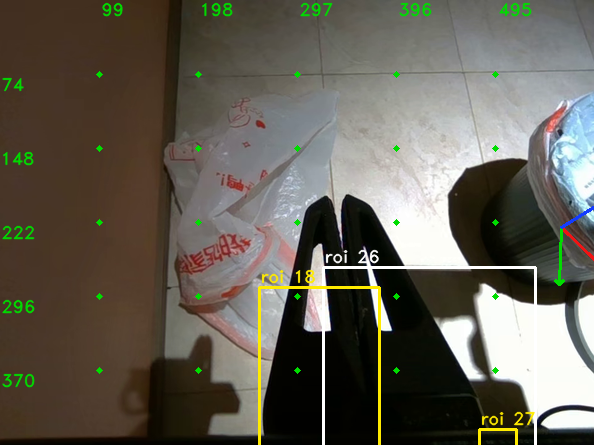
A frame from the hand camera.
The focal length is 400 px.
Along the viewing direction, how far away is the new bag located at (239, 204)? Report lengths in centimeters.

Around 57.8 cm.

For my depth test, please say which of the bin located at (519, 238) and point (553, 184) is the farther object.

The bin located at (519, 238) is more distant.

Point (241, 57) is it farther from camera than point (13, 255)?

Yes

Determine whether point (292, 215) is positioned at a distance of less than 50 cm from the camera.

No

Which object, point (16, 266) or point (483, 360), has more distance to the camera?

Farther: point (483, 360)

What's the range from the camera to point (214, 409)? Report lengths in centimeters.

The depth is 68.9 cm.

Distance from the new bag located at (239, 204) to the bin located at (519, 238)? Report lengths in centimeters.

Looks like 47.8 cm.

